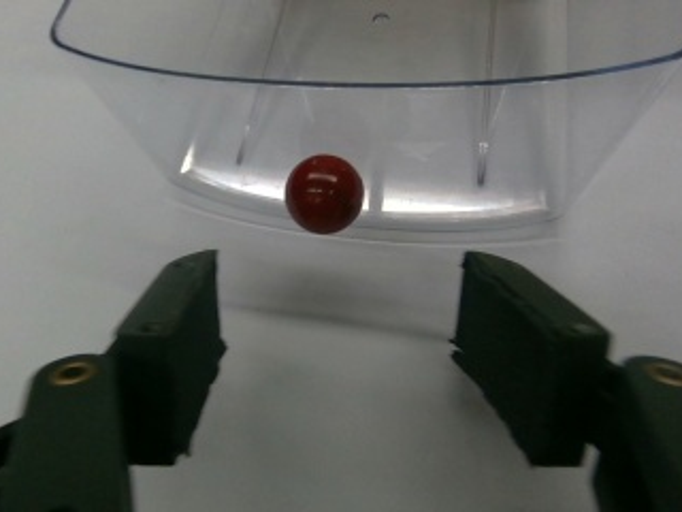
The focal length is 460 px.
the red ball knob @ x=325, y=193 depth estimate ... 3.7 inches
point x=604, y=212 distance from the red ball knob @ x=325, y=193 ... 3.3 inches
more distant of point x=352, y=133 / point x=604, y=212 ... Point x=352, y=133
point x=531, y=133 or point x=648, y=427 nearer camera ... Point x=648, y=427
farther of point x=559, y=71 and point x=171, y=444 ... Point x=559, y=71
